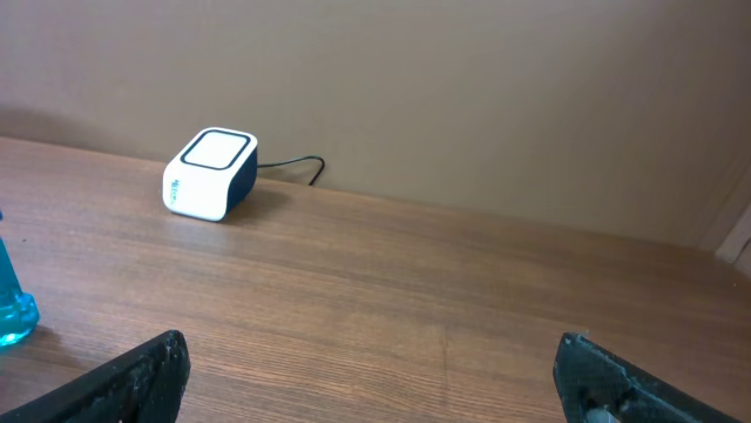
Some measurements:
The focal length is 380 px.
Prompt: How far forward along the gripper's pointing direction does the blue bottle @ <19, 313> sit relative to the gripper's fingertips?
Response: About 15.2 cm

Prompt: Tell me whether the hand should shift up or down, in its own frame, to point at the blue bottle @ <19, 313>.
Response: Down

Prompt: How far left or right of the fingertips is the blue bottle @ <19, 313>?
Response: Left by 26.5 cm

